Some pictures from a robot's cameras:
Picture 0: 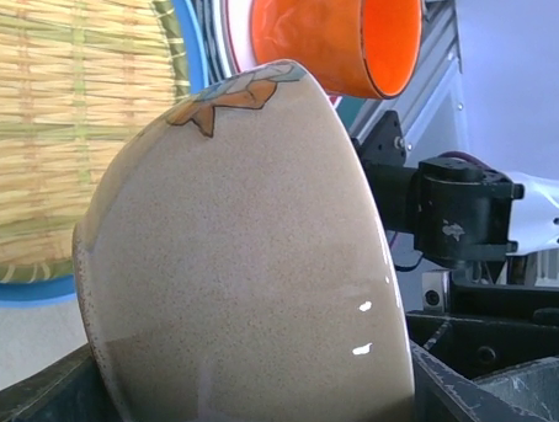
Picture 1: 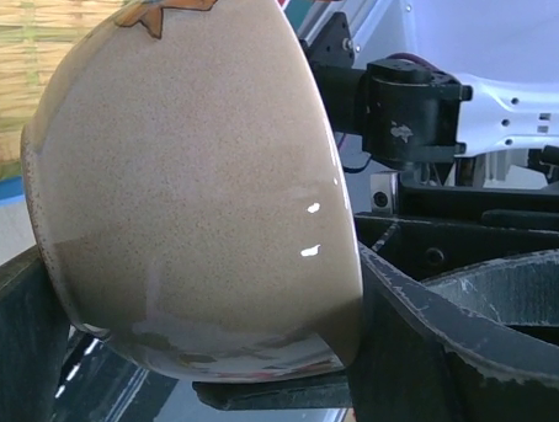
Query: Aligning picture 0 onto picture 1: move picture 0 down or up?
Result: up
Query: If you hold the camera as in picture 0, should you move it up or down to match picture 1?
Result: down
